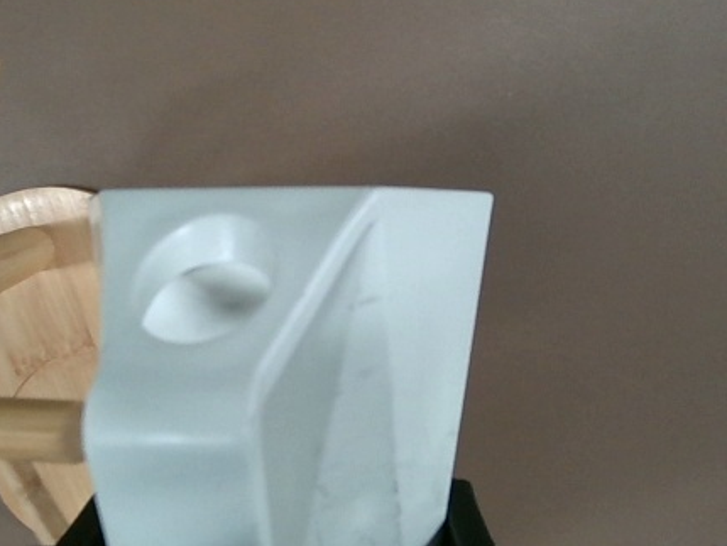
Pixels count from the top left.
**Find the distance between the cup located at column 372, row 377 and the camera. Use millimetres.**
123 mm

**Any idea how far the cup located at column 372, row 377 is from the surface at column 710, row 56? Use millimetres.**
393 mm

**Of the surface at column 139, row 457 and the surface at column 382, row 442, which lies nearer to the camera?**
The surface at column 139, row 457

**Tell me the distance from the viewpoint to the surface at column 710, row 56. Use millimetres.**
416 mm

